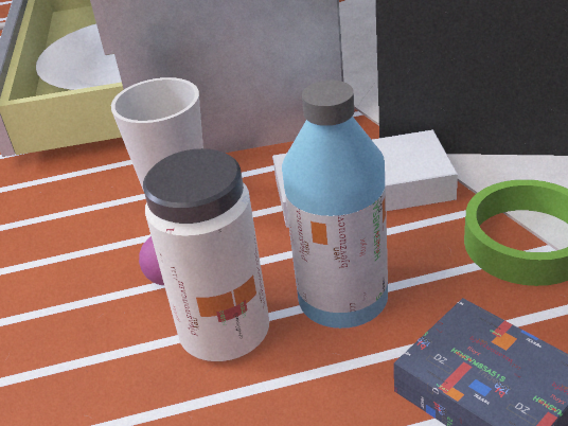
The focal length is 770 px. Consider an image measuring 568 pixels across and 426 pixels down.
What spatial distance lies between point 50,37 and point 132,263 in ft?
1.37

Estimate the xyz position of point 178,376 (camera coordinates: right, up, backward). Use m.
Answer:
(-0.069, -0.107, -0.501)

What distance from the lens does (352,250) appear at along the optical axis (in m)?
0.48

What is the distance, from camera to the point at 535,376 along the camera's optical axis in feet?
1.44

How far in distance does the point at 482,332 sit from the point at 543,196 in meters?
0.16

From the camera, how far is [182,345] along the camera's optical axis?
512 mm

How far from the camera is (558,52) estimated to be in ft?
1.93

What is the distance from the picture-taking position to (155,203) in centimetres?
43.2

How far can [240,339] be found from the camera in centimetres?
49.2

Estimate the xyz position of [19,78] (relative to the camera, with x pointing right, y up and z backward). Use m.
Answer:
(-0.253, 0.128, -0.732)

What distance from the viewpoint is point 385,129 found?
658mm

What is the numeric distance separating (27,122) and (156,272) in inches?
9.12

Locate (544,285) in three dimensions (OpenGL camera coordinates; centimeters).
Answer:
(18.0, -5.0, -53.2)

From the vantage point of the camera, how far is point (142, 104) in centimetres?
61.1

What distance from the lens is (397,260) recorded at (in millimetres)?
567

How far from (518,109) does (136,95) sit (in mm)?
308
